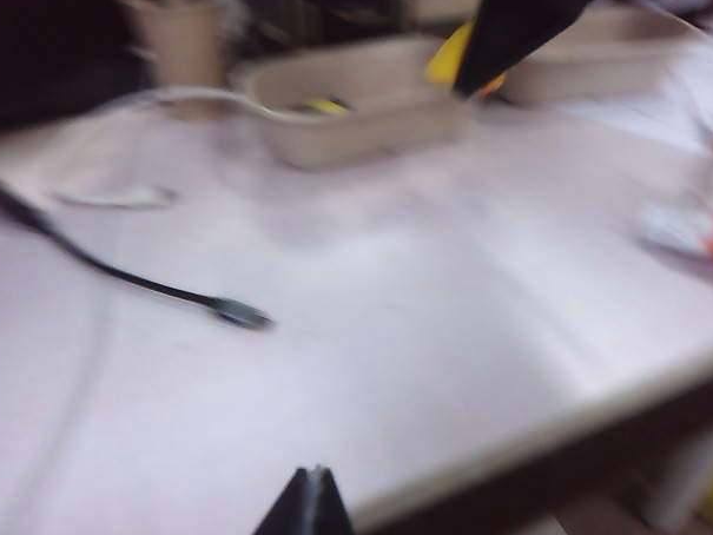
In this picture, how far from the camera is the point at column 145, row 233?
It's about 34.4 centimetres away.
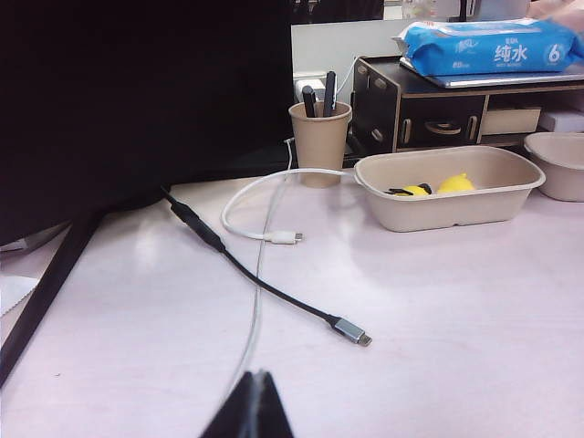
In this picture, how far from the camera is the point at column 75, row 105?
It's about 35.6 centimetres away.
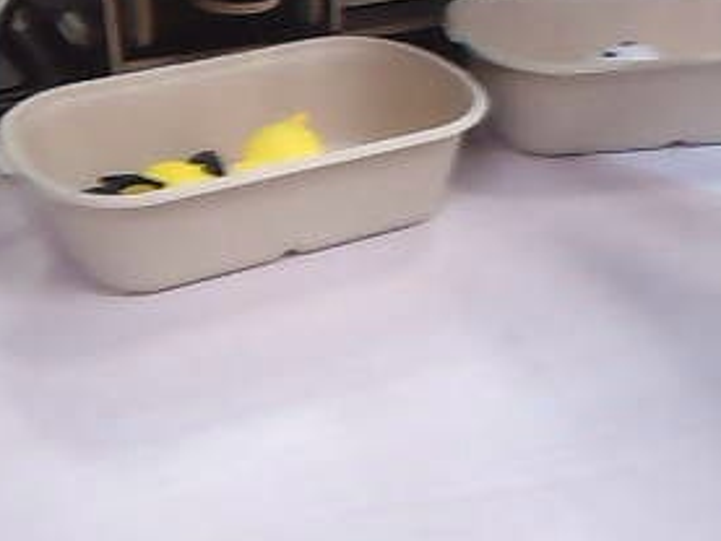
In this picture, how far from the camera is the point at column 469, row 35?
It's about 53.3 centimetres away.
